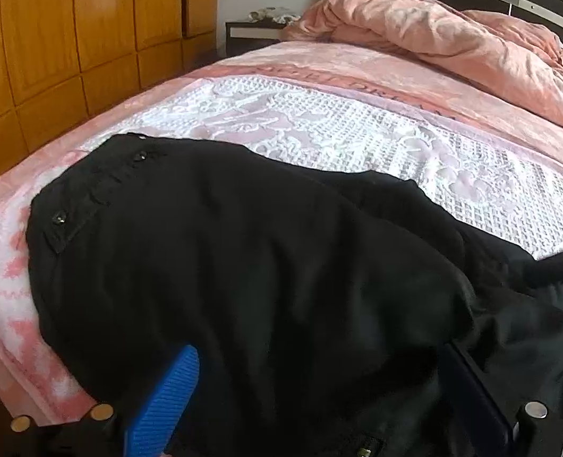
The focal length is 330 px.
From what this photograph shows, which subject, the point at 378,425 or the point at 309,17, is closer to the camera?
the point at 378,425

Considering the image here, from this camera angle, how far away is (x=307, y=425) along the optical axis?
0.11 m

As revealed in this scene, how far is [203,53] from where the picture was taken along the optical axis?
2.00 metres

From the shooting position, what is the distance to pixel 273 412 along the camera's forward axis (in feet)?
0.39

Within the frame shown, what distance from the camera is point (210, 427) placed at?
0.398ft

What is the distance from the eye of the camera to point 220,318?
0.14 meters

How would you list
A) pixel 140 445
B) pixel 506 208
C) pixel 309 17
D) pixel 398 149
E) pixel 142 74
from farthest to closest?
pixel 142 74
pixel 309 17
pixel 398 149
pixel 506 208
pixel 140 445

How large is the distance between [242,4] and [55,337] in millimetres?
2361

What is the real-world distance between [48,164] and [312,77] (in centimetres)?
49.9

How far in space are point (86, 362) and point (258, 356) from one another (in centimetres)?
10.8

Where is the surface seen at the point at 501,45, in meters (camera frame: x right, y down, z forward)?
(0.612, -0.555, 0.680)

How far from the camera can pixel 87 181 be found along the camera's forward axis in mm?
236

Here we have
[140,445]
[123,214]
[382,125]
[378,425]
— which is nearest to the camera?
[140,445]

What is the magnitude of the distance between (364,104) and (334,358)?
46.6cm

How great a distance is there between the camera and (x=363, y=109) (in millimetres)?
479

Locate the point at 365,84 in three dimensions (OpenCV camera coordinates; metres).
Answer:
(0.162, -0.295, 0.600)

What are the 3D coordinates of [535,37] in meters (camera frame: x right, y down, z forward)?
(1.064, -0.882, 0.919)

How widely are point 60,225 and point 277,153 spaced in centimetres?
23.2

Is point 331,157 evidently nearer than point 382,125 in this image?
Yes

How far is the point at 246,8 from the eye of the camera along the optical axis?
1882mm

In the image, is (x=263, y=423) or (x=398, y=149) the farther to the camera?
(x=398, y=149)

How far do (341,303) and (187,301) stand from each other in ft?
0.24

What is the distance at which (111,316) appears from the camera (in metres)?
0.16
